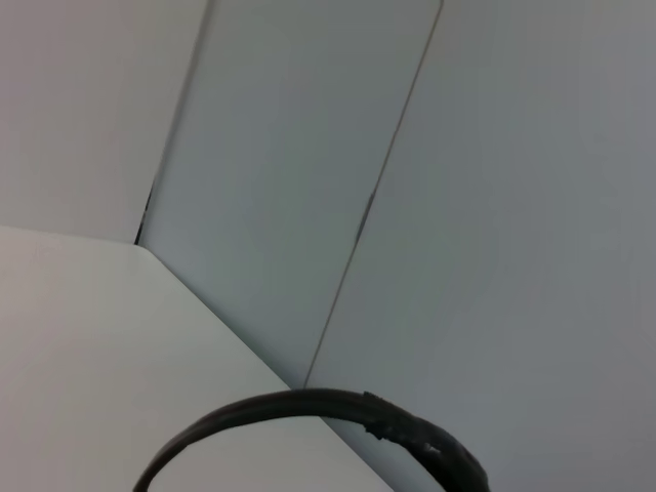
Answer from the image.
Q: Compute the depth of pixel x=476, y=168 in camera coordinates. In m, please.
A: 0.476 metres
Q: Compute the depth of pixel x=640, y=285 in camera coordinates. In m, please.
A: 0.384 metres
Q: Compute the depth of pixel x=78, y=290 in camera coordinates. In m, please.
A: 0.636 metres
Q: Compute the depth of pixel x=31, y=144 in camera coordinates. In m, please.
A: 0.725 metres
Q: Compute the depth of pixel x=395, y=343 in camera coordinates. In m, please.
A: 0.519 metres
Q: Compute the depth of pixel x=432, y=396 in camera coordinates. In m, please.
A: 0.487 metres
